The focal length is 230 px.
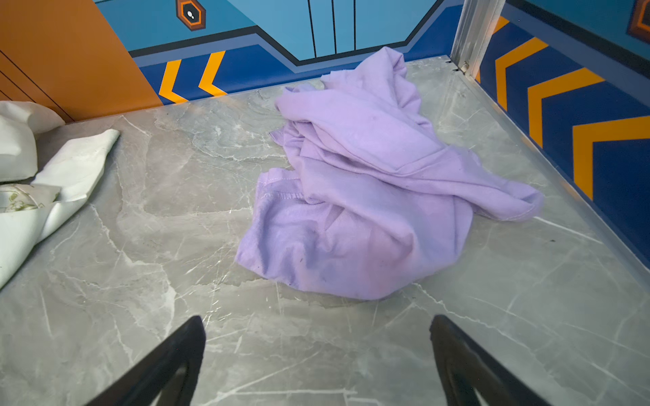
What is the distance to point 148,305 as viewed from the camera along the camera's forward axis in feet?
0.687

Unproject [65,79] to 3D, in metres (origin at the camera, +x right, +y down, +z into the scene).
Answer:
(-0.467, -0.204, 0.421)

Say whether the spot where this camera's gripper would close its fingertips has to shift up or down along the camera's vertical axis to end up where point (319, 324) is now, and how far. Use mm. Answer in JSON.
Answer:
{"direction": "down", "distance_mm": 45}

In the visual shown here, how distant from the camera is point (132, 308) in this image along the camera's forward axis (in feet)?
0.688

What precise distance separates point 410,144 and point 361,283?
11.6 cm

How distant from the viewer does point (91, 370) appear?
0.184 metres

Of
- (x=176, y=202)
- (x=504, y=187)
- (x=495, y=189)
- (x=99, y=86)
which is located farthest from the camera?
(x=99, y=86)

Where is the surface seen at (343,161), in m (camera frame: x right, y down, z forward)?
(0.025, -0.031, 0.217)

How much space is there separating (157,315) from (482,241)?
0.295 metres

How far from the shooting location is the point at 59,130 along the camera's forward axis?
425 mm

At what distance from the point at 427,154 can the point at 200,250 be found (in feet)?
0.762

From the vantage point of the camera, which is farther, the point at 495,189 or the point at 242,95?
the point at 242,95

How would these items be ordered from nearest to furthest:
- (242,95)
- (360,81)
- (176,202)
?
(360,81), (176,202), (242,95)

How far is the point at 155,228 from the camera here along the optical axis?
26.0 centimetres

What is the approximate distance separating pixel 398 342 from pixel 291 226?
121 mm

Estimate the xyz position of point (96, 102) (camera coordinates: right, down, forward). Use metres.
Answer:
(-0.444, -0.177, 0.457)

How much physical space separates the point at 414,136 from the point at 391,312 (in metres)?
0.137

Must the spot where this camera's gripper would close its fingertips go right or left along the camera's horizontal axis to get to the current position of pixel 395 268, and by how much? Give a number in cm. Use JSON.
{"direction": "right", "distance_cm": 5.9}

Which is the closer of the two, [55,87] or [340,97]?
[340,97]

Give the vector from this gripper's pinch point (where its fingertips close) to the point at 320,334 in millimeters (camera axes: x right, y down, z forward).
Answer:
(4, 50, 83)

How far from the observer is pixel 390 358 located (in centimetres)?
16.2

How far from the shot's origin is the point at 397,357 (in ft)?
0.531

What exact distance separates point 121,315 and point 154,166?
0.191m

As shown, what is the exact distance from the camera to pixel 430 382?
15.2 cm

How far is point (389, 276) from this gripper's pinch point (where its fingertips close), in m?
0.098

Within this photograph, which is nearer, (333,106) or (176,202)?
(333,106)

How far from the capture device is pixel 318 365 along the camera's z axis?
0.166m
